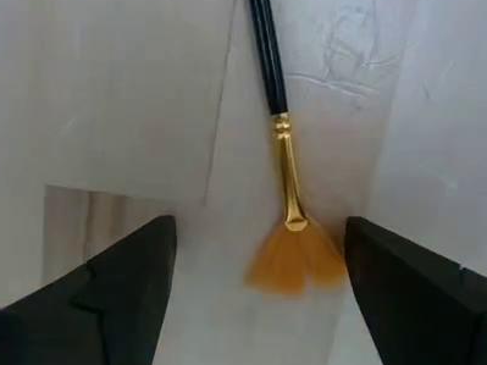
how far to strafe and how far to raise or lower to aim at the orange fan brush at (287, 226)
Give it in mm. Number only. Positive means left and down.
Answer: -5, -7
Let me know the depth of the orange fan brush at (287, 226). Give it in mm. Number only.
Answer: 98
